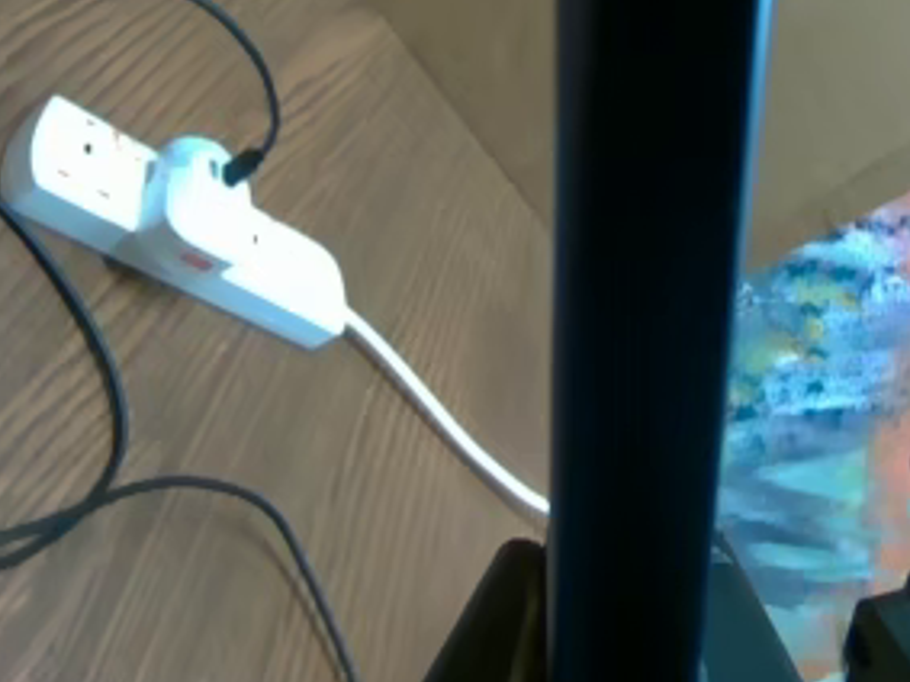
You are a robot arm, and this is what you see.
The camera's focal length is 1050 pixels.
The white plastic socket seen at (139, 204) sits 0.51 m from the camera.
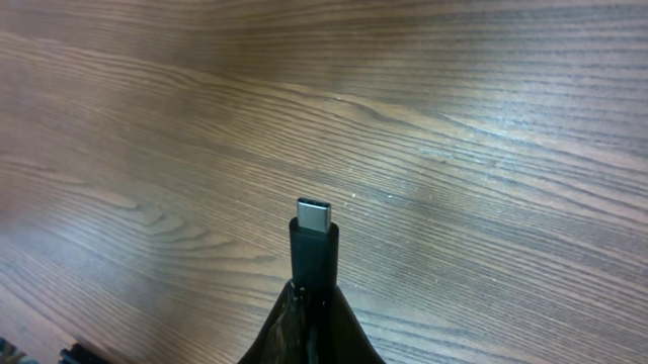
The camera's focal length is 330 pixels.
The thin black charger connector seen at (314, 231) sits 0.08 m from the camera.
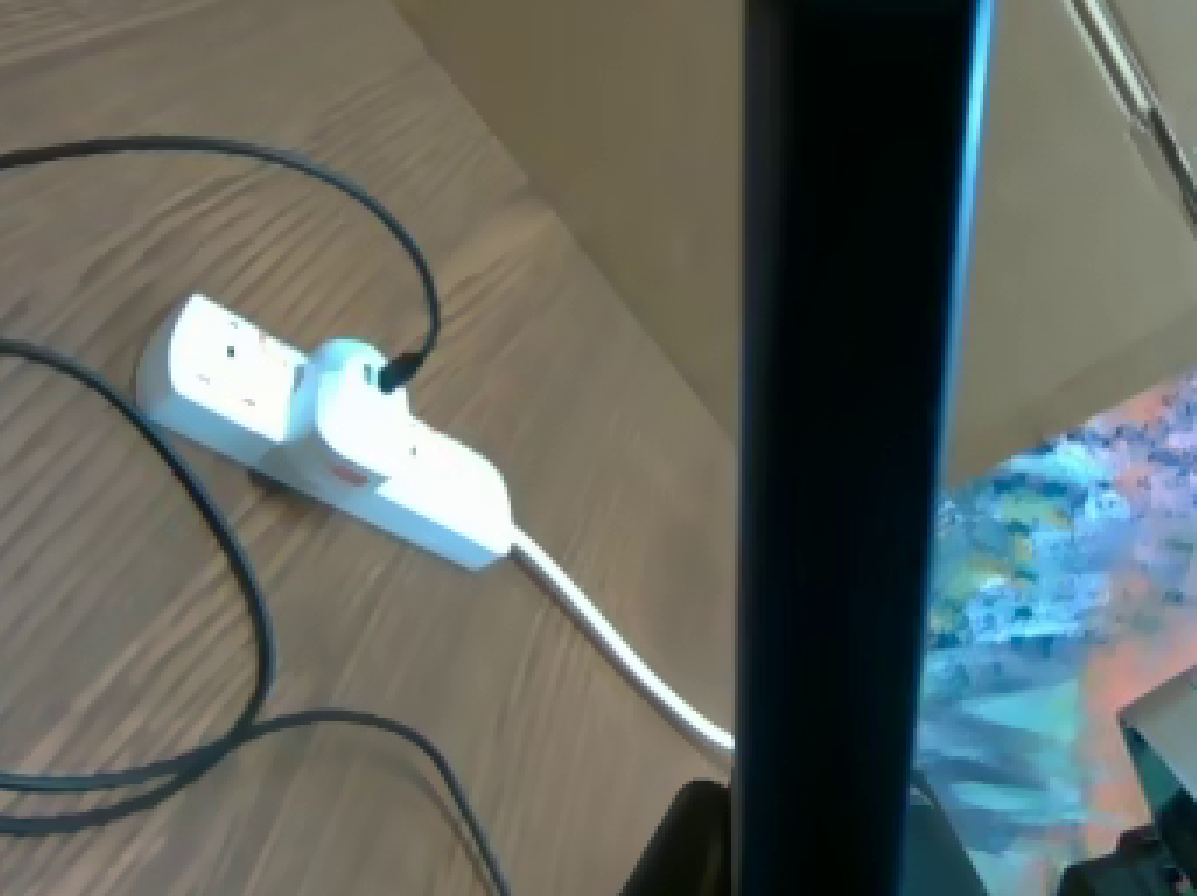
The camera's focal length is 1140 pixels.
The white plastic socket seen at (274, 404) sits 0.51 m from the camera.
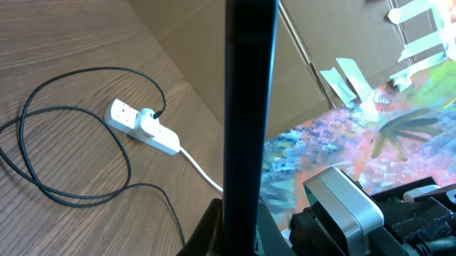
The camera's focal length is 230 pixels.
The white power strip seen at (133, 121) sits 0.51 m from the camera.
